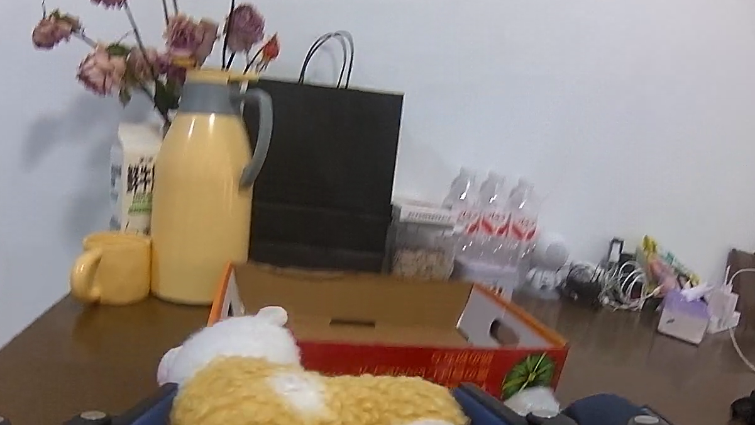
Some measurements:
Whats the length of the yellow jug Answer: about 31.4 cm
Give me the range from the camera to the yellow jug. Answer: about 57.7 cm
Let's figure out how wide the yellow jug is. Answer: about 13.3 cm
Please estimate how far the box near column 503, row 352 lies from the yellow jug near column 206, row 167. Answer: about 41.4 cm
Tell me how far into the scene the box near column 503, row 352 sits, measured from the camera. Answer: about 38.9 cm
